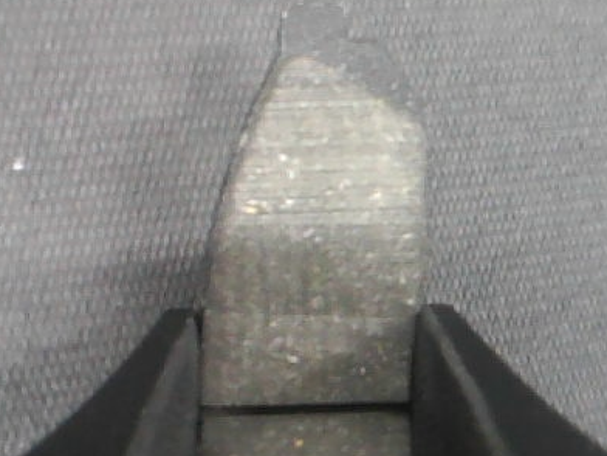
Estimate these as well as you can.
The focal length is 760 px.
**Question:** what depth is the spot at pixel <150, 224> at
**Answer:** Around 13.9 cm

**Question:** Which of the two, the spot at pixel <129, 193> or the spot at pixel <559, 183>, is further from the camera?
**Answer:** The spot at pixel <559, 183>

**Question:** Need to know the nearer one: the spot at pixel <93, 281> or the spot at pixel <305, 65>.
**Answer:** The spot at pixel <305, 65>

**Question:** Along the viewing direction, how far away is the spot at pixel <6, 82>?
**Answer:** Around 13.0 cm

